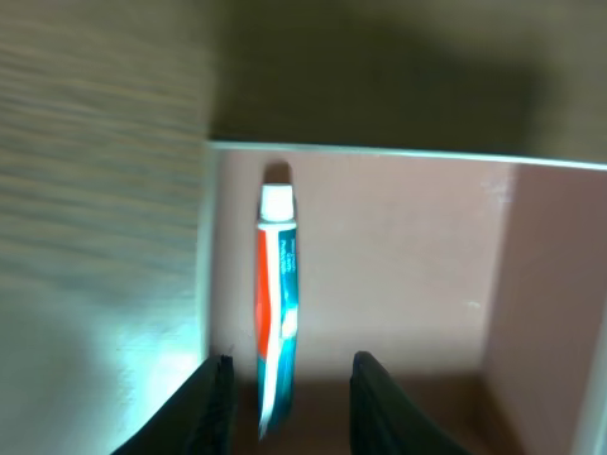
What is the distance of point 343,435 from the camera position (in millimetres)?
270

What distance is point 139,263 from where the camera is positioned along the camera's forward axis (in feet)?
0.723

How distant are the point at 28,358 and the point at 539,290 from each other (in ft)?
0.941

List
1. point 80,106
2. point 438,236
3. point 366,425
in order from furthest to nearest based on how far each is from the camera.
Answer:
1. point 438,236
2. point 80,106
3. point 366,425

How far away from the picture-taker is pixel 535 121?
0.845 ft

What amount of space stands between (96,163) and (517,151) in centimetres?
24.4

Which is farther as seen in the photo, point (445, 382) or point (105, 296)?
point (445, 382)

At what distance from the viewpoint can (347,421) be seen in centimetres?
27.1

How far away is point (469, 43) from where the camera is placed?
237 mm

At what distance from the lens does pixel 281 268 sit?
8.74 inches

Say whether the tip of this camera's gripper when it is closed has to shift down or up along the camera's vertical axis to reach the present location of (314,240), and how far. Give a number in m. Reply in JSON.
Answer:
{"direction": "up", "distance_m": 0.026}

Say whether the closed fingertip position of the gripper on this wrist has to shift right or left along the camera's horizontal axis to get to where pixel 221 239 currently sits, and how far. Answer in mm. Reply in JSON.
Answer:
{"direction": "left", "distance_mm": 39}

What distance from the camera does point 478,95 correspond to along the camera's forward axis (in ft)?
0.803

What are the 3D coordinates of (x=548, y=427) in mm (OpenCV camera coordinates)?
(132, 108, 227)

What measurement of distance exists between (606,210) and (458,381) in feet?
0.481

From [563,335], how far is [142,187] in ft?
0.766

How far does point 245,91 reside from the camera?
214 millimetres

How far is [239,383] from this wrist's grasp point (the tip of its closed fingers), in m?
0.168

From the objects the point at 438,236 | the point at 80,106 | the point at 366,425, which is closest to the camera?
the point at 366,425

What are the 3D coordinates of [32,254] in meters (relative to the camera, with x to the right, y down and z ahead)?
(-0.143, 0.014, 0.207)

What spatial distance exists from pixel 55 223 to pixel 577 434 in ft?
0.939

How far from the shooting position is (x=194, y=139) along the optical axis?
214 millimetres

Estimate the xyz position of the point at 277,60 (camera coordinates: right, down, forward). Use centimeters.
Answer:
(-1.4, -8.8, 21.5)

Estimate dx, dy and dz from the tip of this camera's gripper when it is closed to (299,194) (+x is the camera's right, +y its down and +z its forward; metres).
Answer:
(0.003, -0.053, 0.137)

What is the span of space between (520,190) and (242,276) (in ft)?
0.566

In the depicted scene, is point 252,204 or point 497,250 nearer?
point 252,204

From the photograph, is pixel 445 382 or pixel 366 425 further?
pixel 445 382
